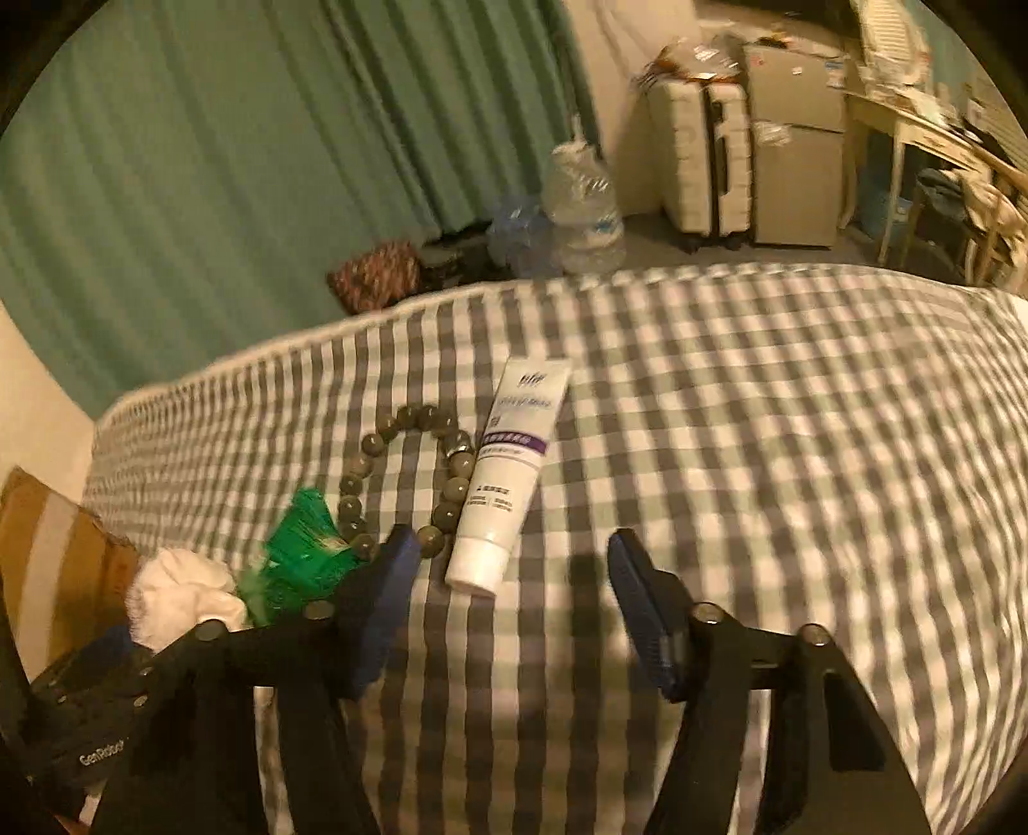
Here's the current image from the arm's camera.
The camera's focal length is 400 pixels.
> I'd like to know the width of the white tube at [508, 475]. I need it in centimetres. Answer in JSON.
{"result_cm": 2.5}
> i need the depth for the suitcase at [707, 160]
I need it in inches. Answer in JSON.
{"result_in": 36.6}
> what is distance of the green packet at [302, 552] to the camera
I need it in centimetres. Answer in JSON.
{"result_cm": 14.1}
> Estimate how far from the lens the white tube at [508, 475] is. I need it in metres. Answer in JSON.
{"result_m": 0.138}
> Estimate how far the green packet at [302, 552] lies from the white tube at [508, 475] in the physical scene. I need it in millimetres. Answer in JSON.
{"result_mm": 92}
